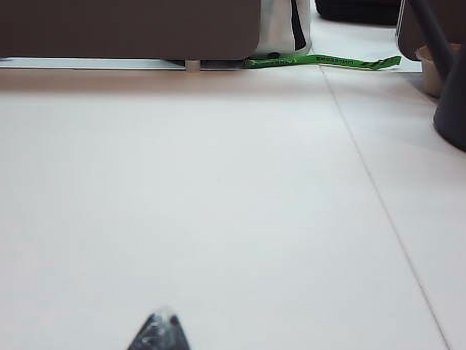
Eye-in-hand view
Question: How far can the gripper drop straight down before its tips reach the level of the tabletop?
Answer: The tips are 16.1 cm up.

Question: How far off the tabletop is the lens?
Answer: The camera is at 23.7 cm.

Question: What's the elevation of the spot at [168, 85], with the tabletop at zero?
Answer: Its height is 0.0 cm.

